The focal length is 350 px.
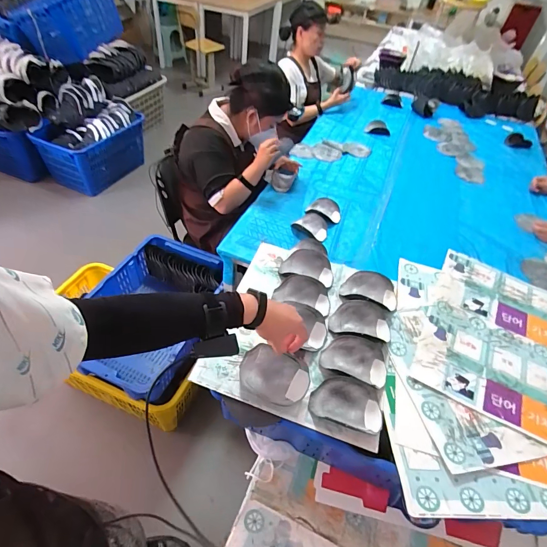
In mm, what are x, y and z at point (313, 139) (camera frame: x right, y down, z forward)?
(209, -717, 1956)

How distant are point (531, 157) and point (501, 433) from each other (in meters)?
1.88

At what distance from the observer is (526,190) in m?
1.77

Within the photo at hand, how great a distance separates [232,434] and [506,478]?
47.15 inches

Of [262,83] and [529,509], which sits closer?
[529,509]

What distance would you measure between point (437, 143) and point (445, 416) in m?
1.78

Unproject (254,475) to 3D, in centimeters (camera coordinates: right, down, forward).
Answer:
(-4.2, 45.0, 73.6)

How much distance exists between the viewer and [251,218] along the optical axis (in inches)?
54.04

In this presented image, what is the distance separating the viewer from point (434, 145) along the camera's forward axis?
6.730 ft

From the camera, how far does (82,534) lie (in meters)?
0.42

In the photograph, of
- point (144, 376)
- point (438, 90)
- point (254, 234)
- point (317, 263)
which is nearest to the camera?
point (317, 263)

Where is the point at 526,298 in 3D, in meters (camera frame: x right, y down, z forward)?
(0.680, 0.072, 0.976)

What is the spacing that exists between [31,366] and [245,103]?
1.36 meters

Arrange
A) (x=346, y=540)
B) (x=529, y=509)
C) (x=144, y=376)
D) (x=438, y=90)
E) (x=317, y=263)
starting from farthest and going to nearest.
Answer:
(x=438, y=90)
(x=144, y=376)
(x=317, y=263)
(x=346, y=540)
(x=529, y=509)

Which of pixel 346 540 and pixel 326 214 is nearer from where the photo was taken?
pixel 346 540

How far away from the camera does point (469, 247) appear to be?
1.48m

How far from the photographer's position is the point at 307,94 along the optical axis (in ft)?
7.38

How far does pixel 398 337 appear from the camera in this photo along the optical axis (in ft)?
2.74

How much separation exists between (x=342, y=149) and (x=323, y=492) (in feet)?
5.22

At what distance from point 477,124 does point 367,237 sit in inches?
60.21

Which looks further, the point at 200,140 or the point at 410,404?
the point at 200,140

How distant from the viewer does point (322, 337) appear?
79.9 centimetres

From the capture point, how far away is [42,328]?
12.90 inches
